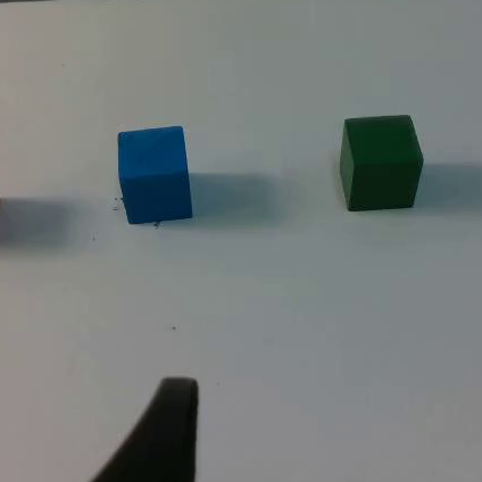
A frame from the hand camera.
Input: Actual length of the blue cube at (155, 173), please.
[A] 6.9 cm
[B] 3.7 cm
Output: A
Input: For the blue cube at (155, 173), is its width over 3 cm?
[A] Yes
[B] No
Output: A
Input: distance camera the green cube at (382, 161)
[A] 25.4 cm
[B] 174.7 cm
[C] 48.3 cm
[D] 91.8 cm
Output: C
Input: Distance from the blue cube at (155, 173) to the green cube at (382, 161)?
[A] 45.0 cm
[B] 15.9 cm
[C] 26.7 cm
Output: B
